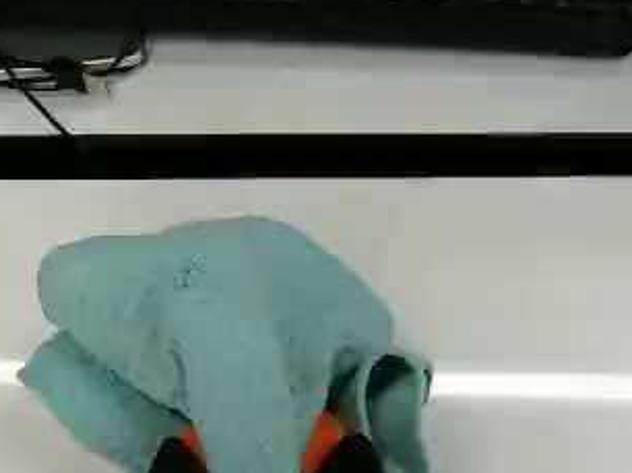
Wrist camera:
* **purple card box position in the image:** can't see any purple card box
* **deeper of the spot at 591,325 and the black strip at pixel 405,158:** the black strip at pixel 405,158
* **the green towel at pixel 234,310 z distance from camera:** 12 cm
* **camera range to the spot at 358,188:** 28 cm
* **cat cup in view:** no
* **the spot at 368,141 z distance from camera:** 30 cm
